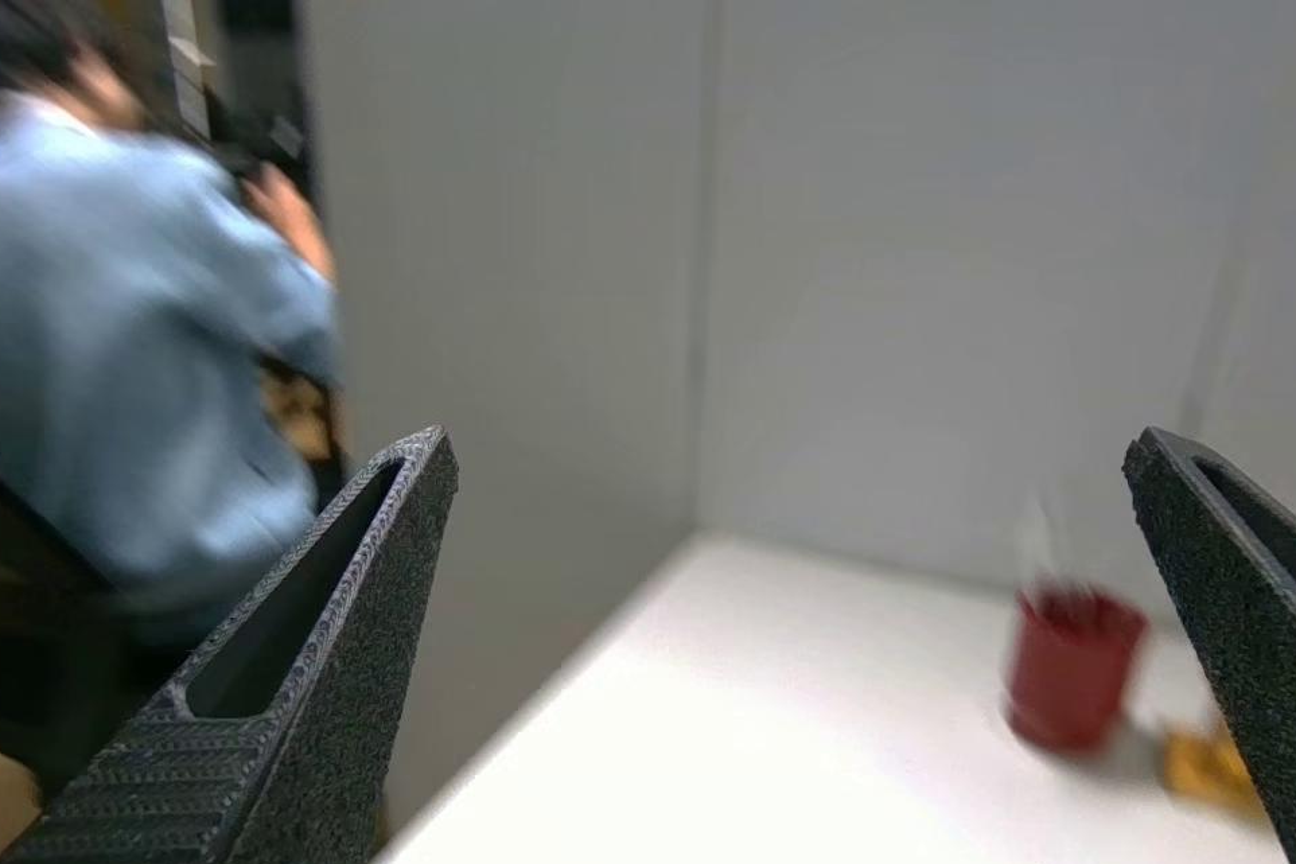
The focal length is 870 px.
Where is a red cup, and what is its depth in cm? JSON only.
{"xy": [1071, 664], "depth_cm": 53.2}
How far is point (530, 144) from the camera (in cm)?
77.6
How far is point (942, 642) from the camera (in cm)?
66.1
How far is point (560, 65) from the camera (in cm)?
73.8
